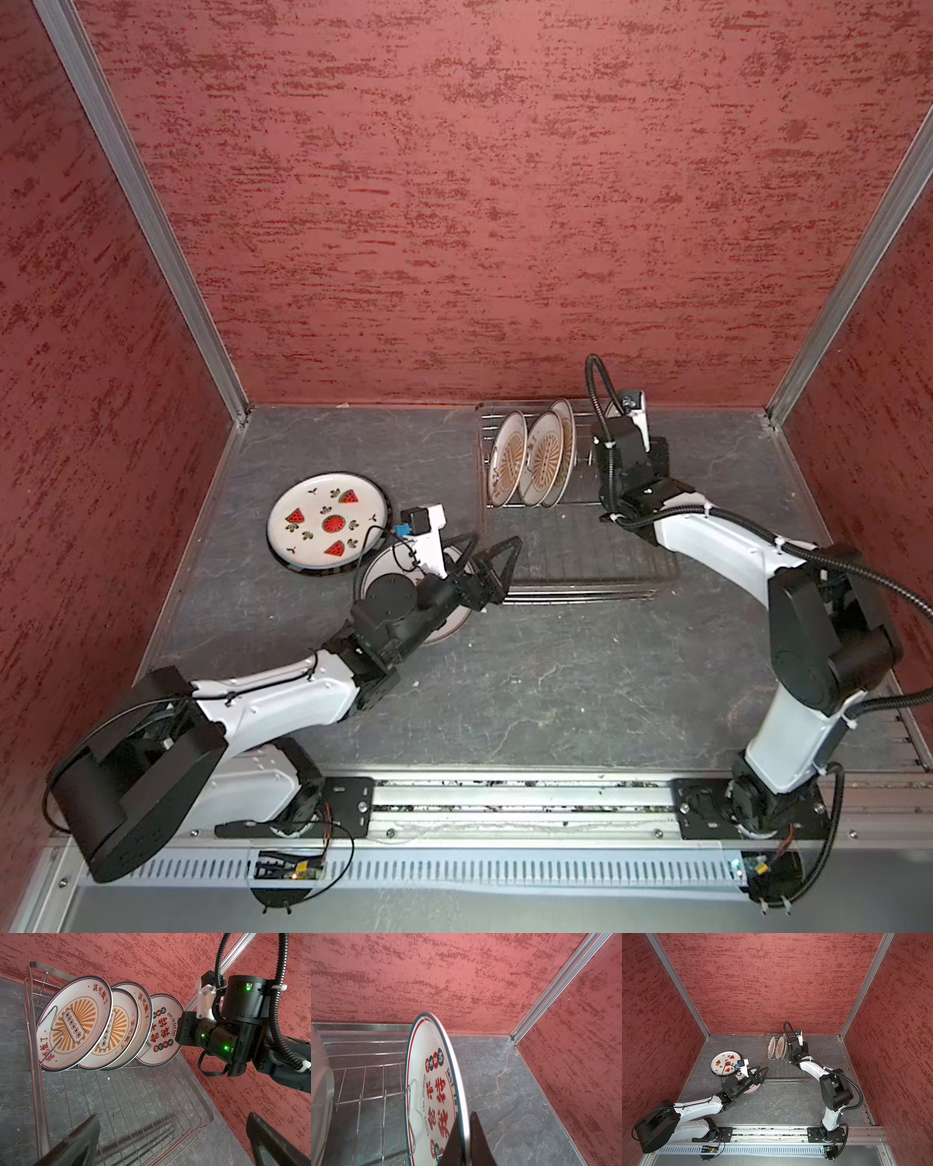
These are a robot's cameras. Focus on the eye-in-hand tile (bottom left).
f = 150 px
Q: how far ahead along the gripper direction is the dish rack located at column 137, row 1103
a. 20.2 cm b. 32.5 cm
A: a
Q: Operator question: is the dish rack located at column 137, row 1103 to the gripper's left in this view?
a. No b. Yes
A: b
